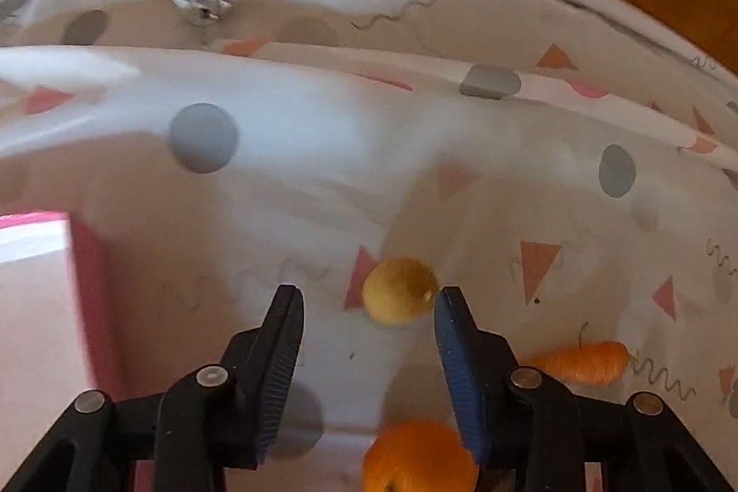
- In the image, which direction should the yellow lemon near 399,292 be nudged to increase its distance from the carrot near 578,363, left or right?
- left
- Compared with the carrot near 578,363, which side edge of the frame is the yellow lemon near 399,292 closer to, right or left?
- left
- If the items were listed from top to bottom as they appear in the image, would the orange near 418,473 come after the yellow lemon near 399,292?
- yes
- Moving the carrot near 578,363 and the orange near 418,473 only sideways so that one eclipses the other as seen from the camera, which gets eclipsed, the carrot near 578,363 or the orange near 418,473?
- the carrot
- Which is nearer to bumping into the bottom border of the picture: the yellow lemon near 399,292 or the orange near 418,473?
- the orange
